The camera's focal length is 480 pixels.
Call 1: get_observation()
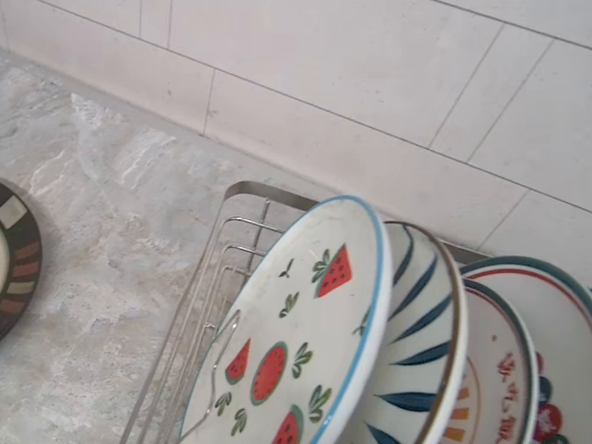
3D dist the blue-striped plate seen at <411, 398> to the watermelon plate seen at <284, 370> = 7.3 centimeters
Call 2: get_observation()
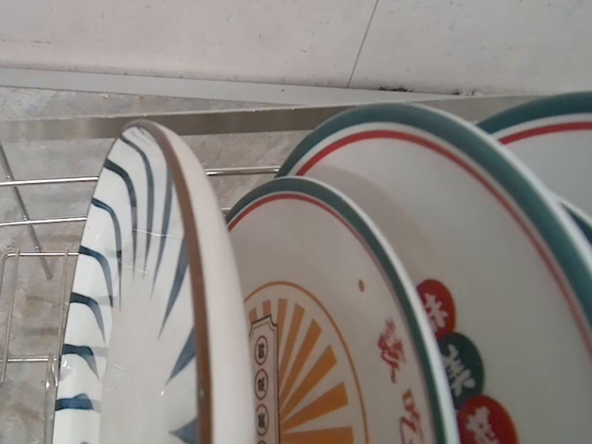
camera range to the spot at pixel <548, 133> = 17.8 centimeters
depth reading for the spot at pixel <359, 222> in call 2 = 13.7 centimeters
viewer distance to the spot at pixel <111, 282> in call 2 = 18.9 centimeters
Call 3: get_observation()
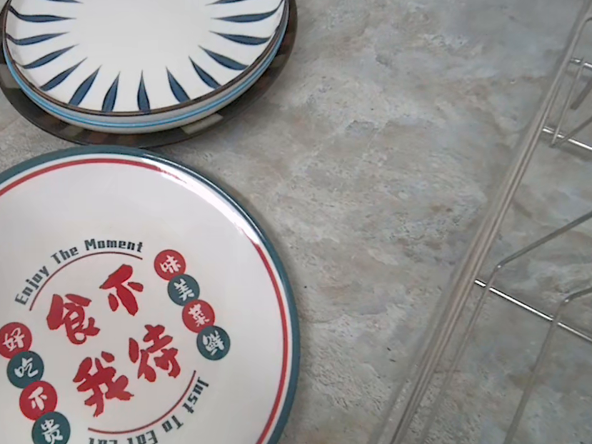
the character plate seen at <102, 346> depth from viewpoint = 23.9 centimeters
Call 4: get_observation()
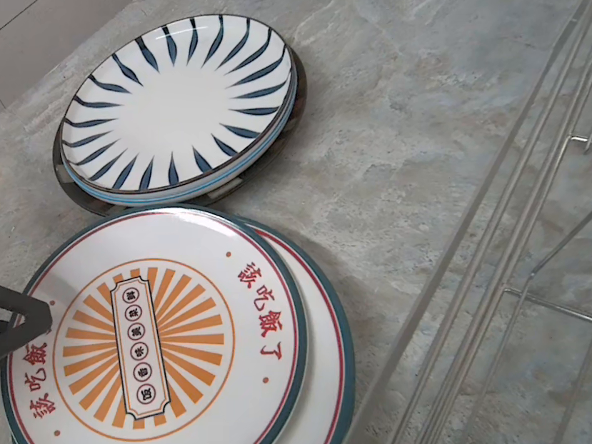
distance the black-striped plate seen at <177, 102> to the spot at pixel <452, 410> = 29.4 centimeters
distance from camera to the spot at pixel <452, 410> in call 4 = 27.4 centimeters
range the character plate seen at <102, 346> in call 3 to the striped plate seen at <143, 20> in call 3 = 22.8 centimeters
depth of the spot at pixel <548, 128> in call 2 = 17.7 centimeters
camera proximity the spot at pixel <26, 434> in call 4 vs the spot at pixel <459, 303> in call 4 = the spot at pixel <26, 434> in call 4
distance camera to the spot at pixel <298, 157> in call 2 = 19.4 centimeters
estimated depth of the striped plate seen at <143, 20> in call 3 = 34.6 centimeters
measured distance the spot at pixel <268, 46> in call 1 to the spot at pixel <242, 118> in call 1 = 8.8 centimeters
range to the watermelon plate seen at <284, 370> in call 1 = 29.1 centimeters
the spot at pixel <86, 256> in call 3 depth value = 25.7 centimeters
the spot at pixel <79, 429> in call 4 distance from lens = 24.2 centimeters
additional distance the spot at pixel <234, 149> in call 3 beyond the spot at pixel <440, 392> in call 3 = 6.4 centimeters
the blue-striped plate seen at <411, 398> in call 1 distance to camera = 24.9 centimeters
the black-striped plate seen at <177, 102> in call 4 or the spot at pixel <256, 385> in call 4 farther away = the black-striped plate seen at <177, 102> in call 4
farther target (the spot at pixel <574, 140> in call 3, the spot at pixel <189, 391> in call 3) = the spot at pixel <574, 140> in call 3
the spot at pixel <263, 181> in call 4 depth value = 38.2 centimeters
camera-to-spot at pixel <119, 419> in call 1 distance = 35.1 centimeters
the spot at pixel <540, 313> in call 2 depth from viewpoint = 10.9 centimeters
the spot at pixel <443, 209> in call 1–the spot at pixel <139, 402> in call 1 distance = 38.4 centimeters
